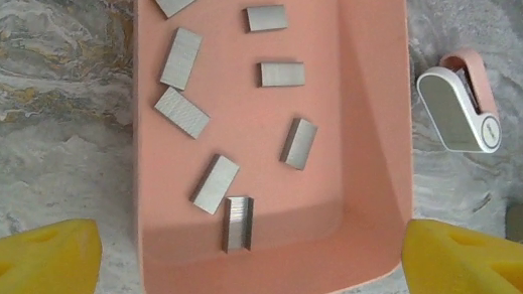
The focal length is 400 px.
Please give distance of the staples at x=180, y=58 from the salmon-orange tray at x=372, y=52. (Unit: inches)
It comes to 4.0 inches.
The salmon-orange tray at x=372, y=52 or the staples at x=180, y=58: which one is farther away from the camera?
Probably the salmon-orange tray.
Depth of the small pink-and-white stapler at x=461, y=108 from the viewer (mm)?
The camera is 240 millimetres from the small pink-and-white stapler at x=461, y=108.
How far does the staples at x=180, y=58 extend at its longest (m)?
That's around 0.027 metres.
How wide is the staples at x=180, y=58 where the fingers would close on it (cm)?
Best guess: 1.2 centimetres.
